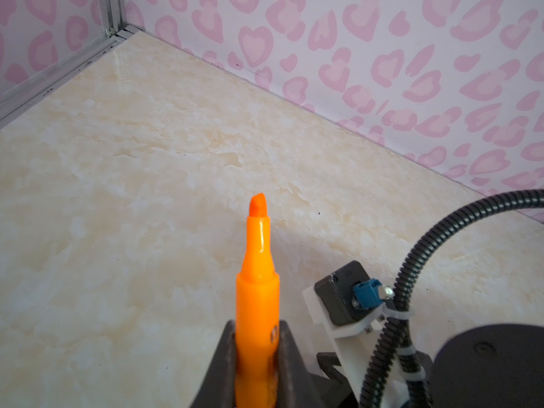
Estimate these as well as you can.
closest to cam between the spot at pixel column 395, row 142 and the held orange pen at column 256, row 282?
The held orange pen at column 256, row 282, by the look of it.
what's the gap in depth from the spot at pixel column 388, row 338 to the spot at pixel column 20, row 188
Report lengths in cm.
Roughly 9.4 centimeters farther from the camera.
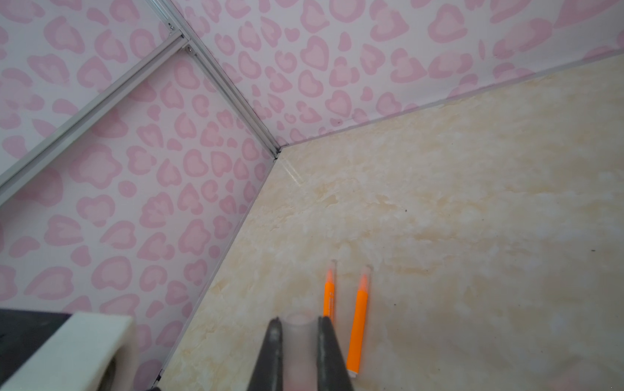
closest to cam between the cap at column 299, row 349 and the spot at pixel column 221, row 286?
The cap at column 299, row 349, by the look of it.
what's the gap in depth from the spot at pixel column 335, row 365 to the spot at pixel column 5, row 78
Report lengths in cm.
Roughly 32.7 centimeters farther from the camera.
